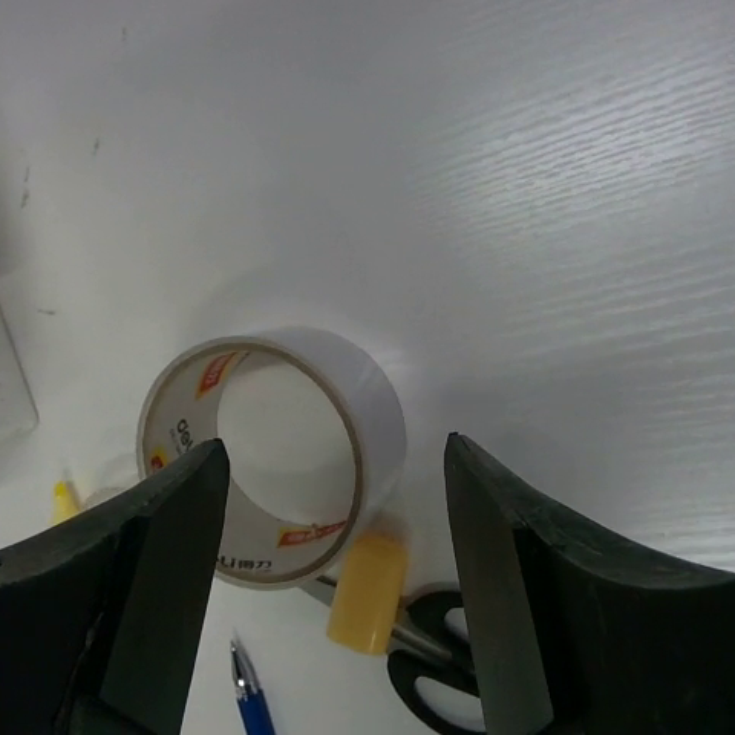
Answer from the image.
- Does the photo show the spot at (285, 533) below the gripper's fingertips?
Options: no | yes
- yes
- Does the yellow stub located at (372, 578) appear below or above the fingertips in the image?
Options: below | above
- below
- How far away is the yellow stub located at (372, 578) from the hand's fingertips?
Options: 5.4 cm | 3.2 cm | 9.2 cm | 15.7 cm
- 9.2 cm
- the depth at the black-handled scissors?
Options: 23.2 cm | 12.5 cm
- 23.2 cm
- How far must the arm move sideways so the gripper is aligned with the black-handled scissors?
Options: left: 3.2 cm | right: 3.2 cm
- right: 3.2 cm
